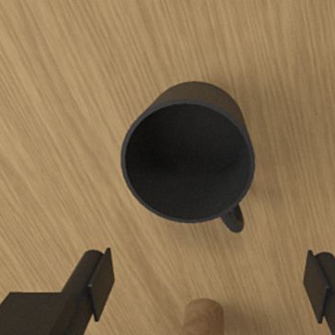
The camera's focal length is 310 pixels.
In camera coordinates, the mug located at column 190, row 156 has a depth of 28.7 cm.
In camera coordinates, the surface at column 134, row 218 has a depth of 32.8 cm.
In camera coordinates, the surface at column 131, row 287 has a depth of 36.7 cm.
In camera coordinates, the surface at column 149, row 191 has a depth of 24.0 cm.
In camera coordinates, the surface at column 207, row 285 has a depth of 35.1 cm.
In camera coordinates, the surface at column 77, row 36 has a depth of 26.5 cm.
